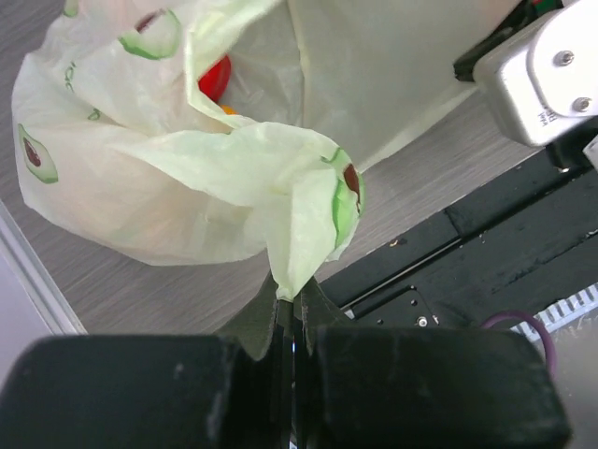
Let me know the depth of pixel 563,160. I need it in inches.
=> Around 5.9 inches.
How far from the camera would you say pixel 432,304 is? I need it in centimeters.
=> Around 38.0 centimeters.
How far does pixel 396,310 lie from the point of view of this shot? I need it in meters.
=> Around 0.388 meters.
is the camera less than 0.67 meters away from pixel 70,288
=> Yep.
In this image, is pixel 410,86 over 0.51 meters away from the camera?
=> Nope.
